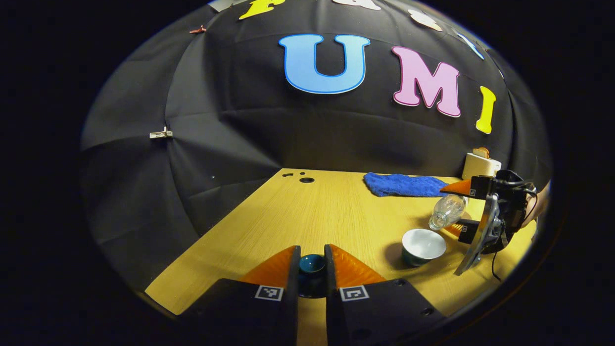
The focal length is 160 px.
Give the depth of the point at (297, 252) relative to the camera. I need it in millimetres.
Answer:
The point at (297, 252) lies at roughly 122mm from the camera.
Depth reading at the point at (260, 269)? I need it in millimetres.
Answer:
The scene depth at the point at (260, 269) is 90mm.
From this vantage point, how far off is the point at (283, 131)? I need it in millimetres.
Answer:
The range from the camera to the point at (283, 131) is 587mm.
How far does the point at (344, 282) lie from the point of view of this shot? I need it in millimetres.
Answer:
The estimated depth of the point at (344, 282) from the camera is 74mm.
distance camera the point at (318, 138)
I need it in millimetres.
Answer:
The distance between the camera and the point at (318, 138) comes out to 587mm.
